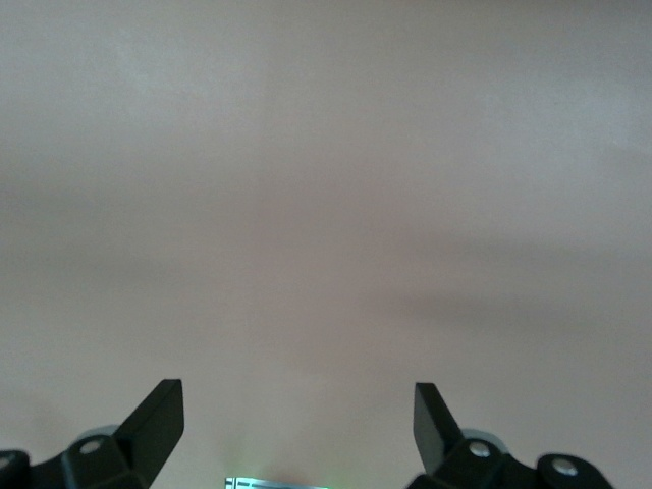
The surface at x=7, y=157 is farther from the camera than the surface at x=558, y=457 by 17.9 inches.
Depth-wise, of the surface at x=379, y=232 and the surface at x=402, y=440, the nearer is the surface at x=379, y=232.
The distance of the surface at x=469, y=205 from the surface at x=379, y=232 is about 5.2 inches.
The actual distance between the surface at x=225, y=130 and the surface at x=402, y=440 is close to 22.3 inches.
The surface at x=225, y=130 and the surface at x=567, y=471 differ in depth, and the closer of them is the surface at x=567, y=471.
